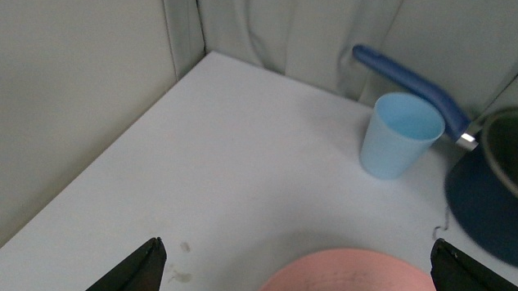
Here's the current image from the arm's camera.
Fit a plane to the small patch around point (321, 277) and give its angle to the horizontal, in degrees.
About 37°
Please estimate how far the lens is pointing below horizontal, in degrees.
About 47°
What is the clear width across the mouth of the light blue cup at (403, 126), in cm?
About 7.0cm
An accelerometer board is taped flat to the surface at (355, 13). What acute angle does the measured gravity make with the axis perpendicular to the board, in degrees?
About 85°
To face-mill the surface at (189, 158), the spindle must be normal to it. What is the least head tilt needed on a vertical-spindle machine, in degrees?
About 0°
